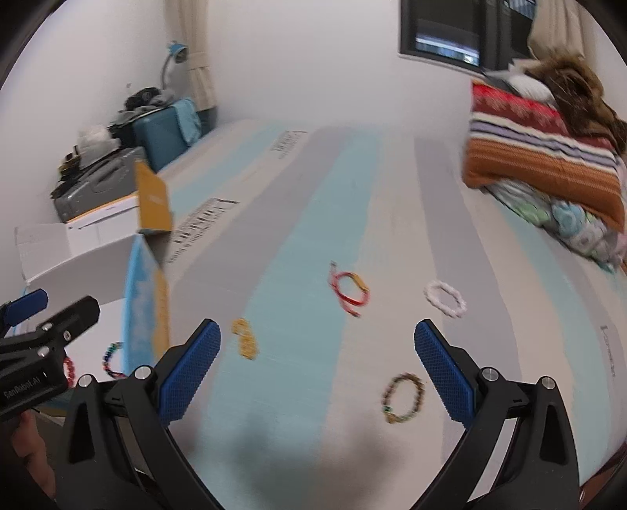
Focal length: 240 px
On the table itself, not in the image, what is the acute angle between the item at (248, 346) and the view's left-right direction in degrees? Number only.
64
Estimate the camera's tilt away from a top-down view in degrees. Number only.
48
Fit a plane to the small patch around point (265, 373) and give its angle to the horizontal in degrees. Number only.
0
